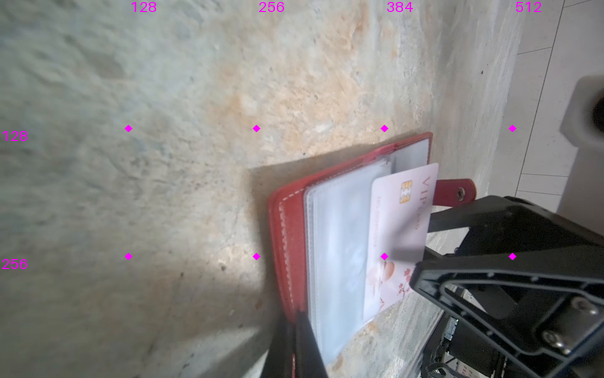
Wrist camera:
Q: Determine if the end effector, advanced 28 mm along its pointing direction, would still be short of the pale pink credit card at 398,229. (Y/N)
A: Y
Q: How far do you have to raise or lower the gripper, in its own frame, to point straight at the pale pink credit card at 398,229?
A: 15 mm up
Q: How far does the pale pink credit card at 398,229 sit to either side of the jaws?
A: 67 mm right
